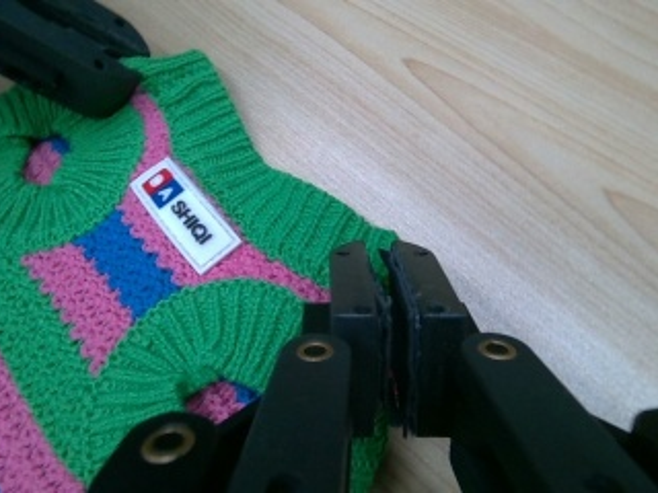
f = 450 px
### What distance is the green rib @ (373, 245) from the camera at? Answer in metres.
0.100 m

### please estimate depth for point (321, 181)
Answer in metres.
0.135 m

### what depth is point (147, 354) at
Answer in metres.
0.093 m

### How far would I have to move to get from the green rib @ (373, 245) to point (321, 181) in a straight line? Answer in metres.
0.042 m

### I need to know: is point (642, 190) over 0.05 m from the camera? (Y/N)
Y

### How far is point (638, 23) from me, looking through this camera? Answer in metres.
0.148 m

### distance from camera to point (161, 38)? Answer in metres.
0.171 m

